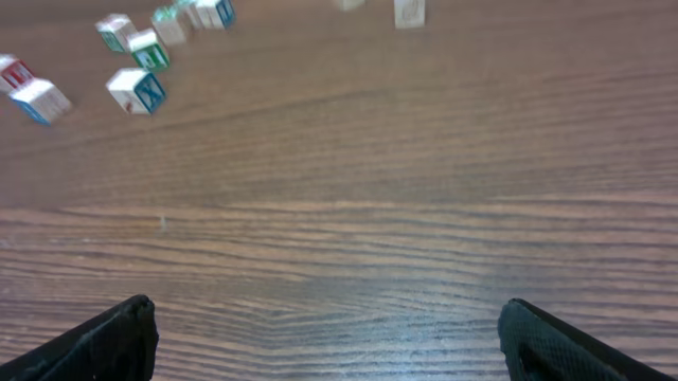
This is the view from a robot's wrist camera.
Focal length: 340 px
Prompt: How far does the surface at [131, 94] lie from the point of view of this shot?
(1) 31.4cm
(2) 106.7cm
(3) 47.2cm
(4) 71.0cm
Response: (1)

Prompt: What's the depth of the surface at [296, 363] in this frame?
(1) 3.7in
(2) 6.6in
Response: (2)

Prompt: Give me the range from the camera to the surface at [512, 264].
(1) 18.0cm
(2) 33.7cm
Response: (1)

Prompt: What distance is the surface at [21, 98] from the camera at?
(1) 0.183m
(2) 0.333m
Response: (2)

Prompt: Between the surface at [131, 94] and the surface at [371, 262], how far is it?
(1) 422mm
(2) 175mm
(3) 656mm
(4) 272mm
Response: (4)

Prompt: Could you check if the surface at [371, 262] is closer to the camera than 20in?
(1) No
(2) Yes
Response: (2)

